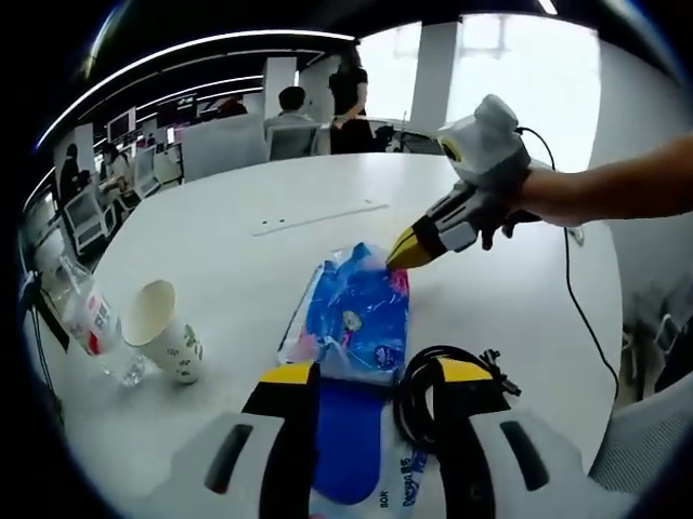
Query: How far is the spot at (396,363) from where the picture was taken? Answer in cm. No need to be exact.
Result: Around 17 cm.
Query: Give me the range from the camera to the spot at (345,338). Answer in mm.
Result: 179 mm.
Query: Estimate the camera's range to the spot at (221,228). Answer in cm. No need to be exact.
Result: It's roughly 37 cm from the lens.
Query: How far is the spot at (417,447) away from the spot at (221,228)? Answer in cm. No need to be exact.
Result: 45 cm or so.
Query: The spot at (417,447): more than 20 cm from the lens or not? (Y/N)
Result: N
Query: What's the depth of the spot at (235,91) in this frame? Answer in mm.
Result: Somewhere near 3616 mm.
